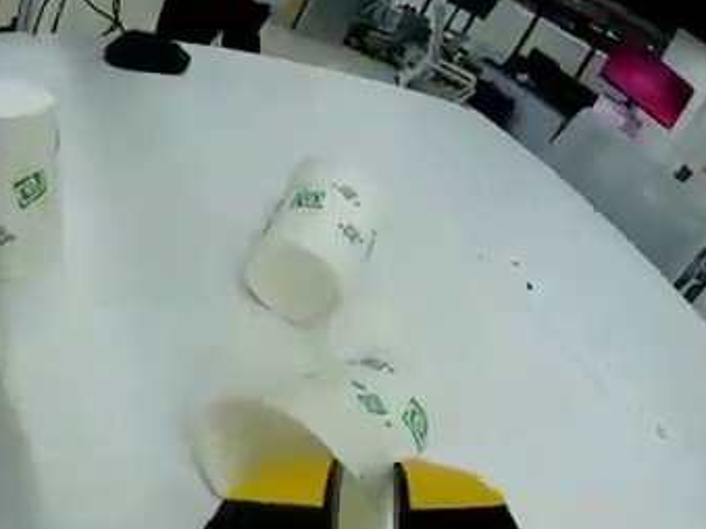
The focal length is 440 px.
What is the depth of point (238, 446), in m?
0.139
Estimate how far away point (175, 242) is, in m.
0.245
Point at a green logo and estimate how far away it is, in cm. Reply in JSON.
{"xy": [30, 190], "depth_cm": 15.5}
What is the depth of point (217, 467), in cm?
15.0
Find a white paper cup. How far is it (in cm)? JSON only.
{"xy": [321, 234], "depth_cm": 21.9}
